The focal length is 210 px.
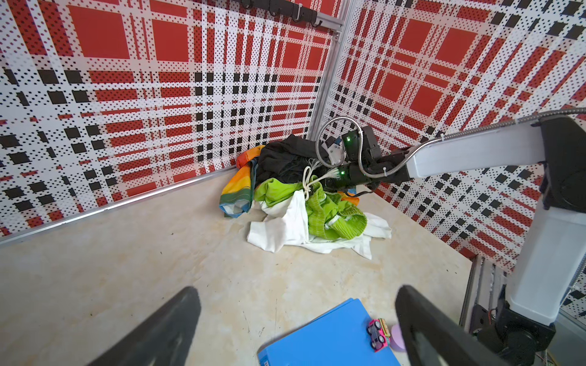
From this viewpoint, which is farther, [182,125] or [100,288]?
[182,125]

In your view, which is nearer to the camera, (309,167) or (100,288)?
(100,288)

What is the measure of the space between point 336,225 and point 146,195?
0.522 meters

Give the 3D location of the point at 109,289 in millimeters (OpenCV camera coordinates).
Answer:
(-340, 184, 369)

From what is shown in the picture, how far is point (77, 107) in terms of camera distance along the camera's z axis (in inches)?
15.61

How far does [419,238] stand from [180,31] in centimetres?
83.2

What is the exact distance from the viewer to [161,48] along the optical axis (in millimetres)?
435

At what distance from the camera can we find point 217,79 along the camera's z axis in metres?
0.556

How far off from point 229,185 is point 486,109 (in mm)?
719

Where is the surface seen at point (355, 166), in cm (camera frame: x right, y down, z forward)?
(13.9, -3.3, 48.8)

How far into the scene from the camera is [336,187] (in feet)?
1.779

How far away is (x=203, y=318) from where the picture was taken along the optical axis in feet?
1.213

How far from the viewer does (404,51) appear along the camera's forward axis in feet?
2.127

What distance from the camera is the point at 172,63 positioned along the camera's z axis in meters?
0.465

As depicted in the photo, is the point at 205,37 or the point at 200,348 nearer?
the point at 200,348

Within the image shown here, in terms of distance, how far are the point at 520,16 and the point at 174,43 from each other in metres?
0.786

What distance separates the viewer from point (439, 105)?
62.7cm
